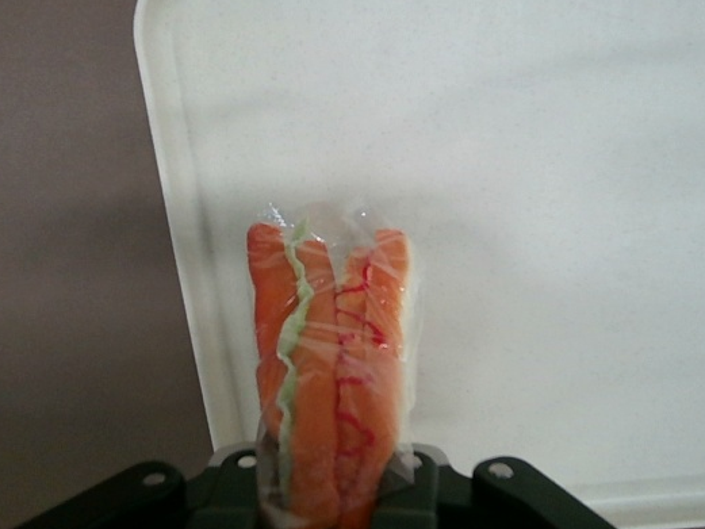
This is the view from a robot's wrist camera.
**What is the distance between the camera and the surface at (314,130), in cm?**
21.2 cm

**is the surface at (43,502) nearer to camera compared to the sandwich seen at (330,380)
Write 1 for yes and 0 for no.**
0

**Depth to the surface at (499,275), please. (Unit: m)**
0.224 m

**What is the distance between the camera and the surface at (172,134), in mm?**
213 mm

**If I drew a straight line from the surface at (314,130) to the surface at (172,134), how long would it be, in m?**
0.057 m

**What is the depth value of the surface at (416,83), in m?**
0.205 m

